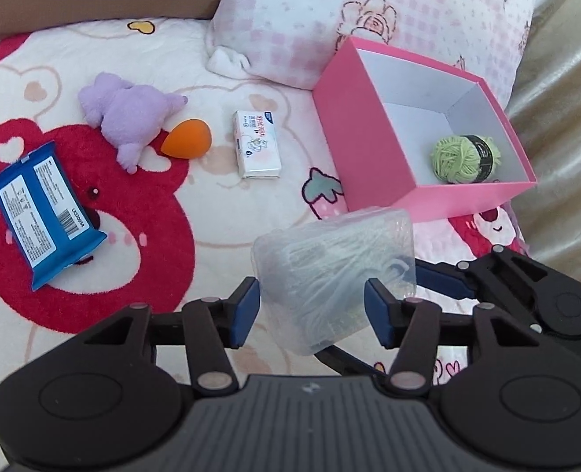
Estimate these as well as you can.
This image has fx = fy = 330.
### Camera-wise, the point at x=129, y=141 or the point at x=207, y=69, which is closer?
the point at x=129, y=141

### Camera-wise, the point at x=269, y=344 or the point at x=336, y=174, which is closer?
the point at x=269, y=344

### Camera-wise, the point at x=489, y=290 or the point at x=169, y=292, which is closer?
the point at x=489, y=290

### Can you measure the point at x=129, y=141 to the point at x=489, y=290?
roughly 316 mm

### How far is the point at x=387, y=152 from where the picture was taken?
roughly 299 mm

